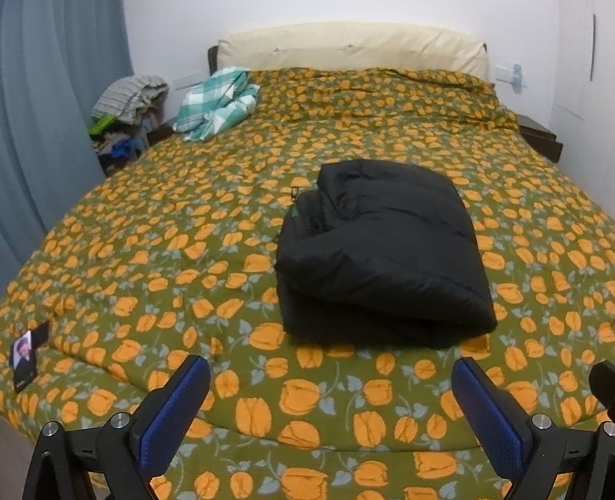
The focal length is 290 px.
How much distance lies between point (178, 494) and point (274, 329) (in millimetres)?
219

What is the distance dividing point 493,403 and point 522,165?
95.7cm

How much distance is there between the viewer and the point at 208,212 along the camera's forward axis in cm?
59.5

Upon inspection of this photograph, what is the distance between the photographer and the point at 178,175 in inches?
31.71

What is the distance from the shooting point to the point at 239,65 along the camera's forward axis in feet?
4.71

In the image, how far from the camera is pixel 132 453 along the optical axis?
5.4cm

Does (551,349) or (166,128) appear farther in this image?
(166,128)

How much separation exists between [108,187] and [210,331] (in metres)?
0.85

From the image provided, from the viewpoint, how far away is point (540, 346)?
244mm

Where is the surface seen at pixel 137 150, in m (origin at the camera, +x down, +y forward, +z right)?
(-0.678, 1.614, -1.135)

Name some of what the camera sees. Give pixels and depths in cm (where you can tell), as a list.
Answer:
- cream headboard (350,50): 130.3 cm
- checked cloth (216,102): 124.1 cm
- card (23,355)
- green quilt (180,228): 55.7 cm

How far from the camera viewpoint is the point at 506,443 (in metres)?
0.05

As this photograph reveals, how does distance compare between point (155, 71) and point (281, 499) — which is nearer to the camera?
point (281, 499)

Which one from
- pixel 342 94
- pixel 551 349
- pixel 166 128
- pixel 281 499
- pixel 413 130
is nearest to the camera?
pixel 281 499

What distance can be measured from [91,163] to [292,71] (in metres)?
1.28

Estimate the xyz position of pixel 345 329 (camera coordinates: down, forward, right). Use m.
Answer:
(0.084, 0.299, 0.041)

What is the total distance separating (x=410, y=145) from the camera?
872 millimetres

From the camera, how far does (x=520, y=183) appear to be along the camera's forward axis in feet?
2.01
